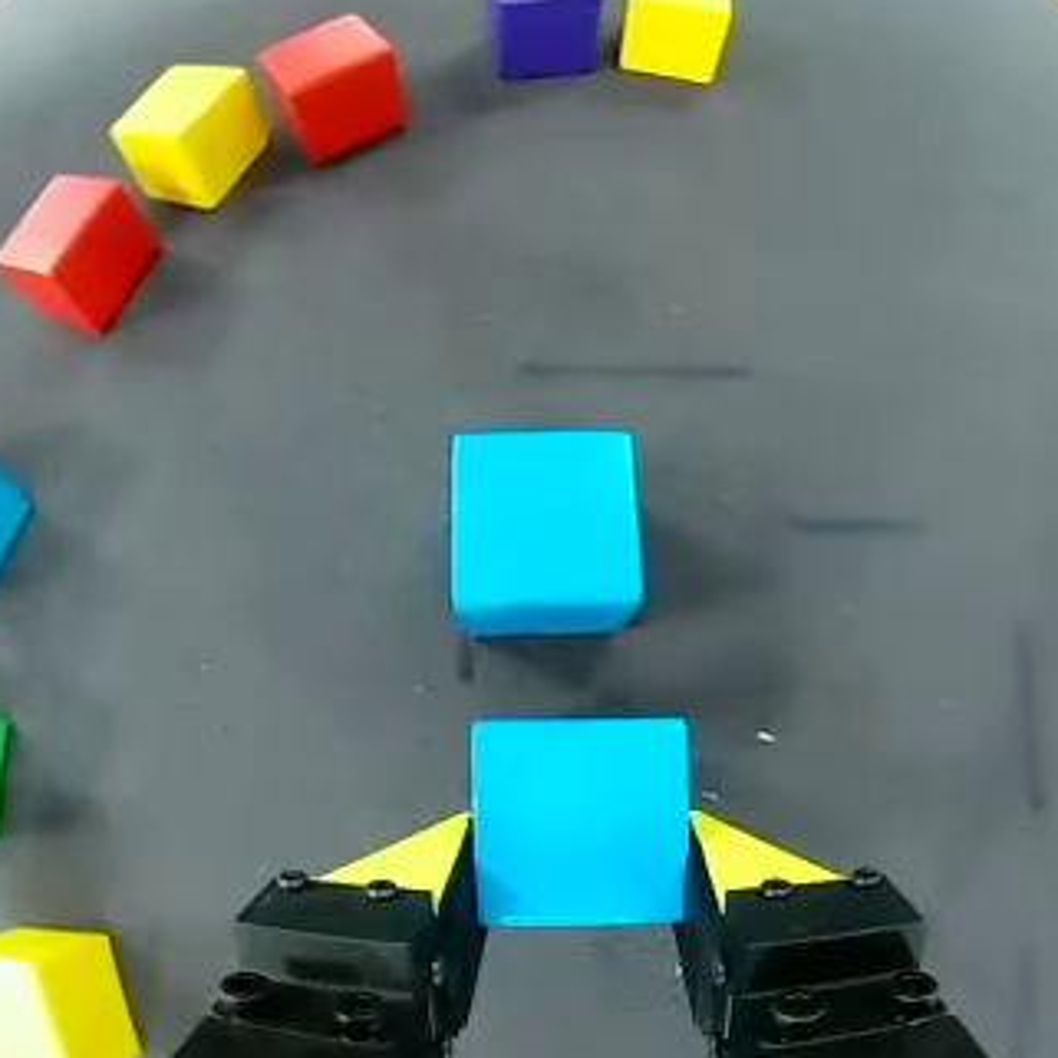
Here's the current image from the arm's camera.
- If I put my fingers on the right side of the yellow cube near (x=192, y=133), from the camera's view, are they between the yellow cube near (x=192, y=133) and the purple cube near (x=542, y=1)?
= yes
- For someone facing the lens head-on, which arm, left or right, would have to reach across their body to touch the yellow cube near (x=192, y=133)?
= left
